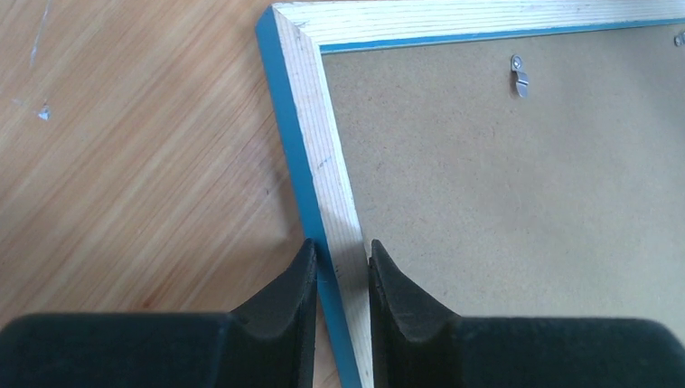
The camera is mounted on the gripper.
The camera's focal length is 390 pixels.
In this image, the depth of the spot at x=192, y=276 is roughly 13.4 cm.
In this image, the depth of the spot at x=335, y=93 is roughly 14.9 cm.
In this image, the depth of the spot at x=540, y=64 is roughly 19.8 cm.
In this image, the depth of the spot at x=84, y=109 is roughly 12.0 cm.
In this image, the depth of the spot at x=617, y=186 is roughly 22.4 cm.
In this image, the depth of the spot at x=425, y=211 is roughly 16.4 cm.
